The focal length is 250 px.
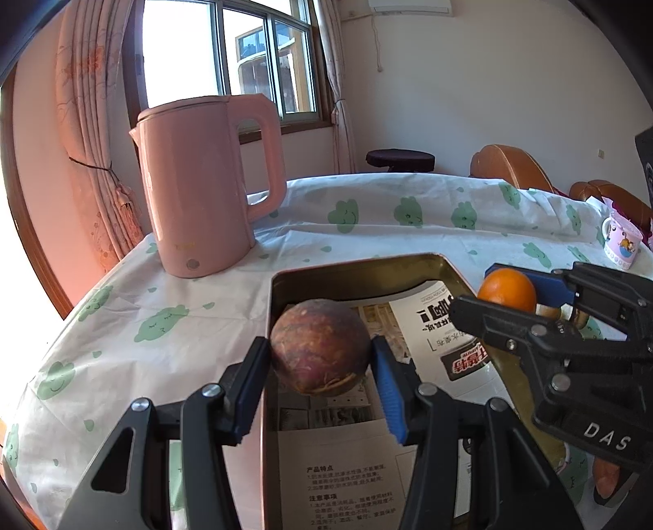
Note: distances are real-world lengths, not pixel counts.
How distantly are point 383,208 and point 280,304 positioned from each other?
226mm

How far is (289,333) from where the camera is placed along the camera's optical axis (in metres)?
0.104

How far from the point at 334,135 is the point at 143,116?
218.5cm

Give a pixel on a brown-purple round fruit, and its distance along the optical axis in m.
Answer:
(320,347), 0.097 m

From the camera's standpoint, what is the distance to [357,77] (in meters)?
1.823

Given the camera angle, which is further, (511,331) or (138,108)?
(138,108)

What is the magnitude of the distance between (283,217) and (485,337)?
1.072ft

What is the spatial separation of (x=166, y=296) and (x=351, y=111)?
2.515 metres

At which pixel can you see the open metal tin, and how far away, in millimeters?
(347, 270), 206 millimeters

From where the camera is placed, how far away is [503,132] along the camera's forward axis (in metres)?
1.574

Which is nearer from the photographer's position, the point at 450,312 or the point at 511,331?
the point at 511,331

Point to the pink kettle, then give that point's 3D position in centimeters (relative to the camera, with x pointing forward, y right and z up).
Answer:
[200,183], at (24.1, -13.2, 10.7)

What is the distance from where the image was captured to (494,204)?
32.1cm

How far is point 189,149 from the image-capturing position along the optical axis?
0.705 feet

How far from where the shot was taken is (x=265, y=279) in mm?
266

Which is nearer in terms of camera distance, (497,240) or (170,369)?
(170,369)

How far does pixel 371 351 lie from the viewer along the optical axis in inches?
4.29

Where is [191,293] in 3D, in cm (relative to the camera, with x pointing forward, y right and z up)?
(25.8, -14.5, -1.7)

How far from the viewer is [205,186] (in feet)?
0.806

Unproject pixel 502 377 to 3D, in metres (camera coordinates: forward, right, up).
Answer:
(0.123, 0.121, -0.065)
